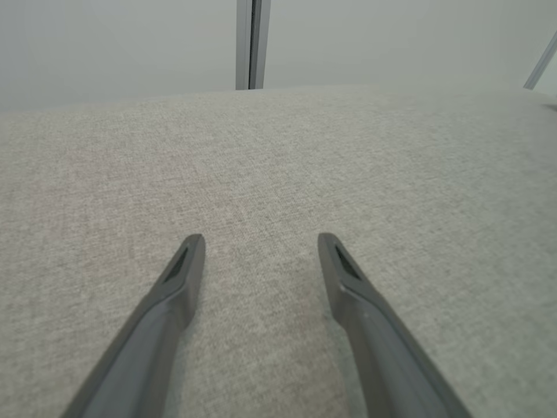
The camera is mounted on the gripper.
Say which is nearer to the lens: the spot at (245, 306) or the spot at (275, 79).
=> The spot at (245, 306).
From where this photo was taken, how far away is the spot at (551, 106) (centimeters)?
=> 34.3 centimeters.
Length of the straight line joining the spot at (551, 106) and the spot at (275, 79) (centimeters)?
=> 46.7 centimeters.
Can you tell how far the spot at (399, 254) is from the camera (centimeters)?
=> 12.2 centimeters.
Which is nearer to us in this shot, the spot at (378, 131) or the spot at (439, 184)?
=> The spot at (439, 184).
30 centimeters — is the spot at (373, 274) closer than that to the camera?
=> Yes.
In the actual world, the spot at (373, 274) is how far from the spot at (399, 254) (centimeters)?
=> 1.9 centimeters.
